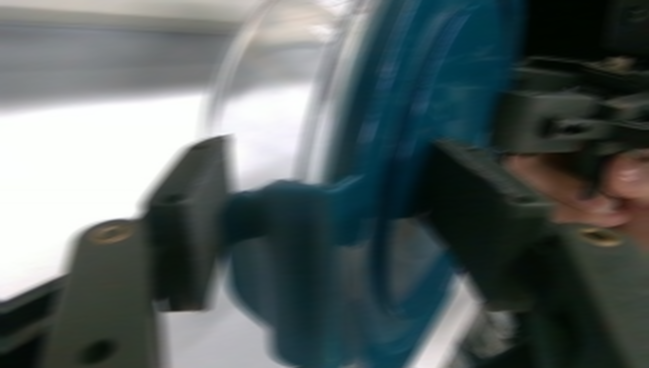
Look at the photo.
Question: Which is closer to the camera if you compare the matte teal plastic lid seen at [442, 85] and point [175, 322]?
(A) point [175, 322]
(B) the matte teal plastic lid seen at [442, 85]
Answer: (B)

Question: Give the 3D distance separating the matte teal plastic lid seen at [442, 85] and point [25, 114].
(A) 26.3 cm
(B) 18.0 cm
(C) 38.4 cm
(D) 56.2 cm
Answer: (B)

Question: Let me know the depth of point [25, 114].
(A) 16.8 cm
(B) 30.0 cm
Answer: (A)

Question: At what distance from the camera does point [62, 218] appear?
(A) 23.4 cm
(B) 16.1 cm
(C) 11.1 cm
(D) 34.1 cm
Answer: (B)

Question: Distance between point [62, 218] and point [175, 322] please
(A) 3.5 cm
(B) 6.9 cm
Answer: (B)

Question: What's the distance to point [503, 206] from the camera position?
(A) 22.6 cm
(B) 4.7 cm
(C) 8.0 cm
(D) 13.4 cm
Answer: (C)

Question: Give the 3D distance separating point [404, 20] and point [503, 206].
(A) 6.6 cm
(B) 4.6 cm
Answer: (B)

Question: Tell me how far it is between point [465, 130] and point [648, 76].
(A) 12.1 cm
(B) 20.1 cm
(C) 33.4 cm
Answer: (A)

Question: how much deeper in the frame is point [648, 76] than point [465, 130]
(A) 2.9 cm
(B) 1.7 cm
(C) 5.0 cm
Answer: (C)

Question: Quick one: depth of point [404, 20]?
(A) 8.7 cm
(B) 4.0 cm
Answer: (A)

